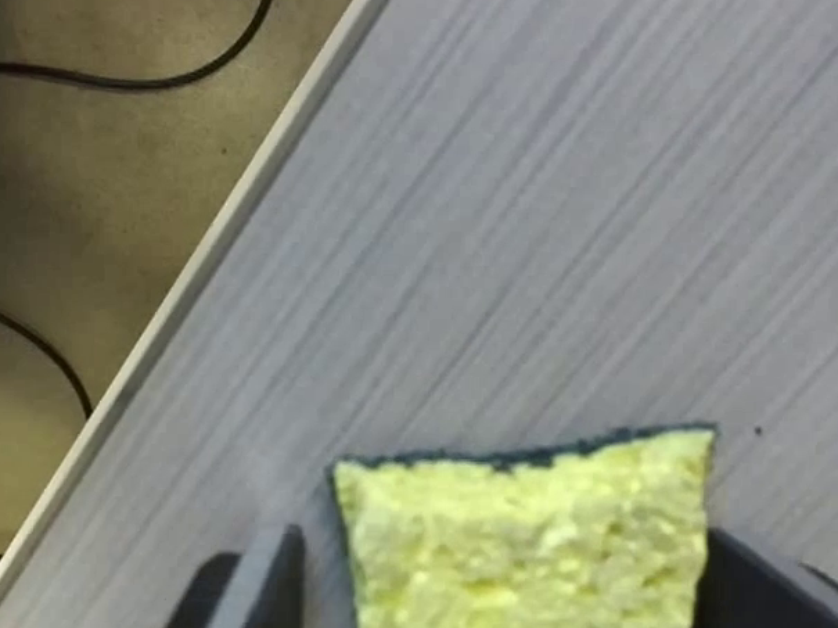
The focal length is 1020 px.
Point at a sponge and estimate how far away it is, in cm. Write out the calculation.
Pixel: (521, 609)
Opposite edges: (353, 596), (693, 616)
Size in the image = sqrt((693 - 353)**2 + (616 - 596)**2) = 341 px
True size ~ 5.0 cm
Distance = focal length * true size / size in the image = 1020 * 5.0 / 341 = 15.0 cm
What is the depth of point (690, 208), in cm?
13.7
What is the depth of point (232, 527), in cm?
15.6
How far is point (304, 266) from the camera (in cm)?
14.0
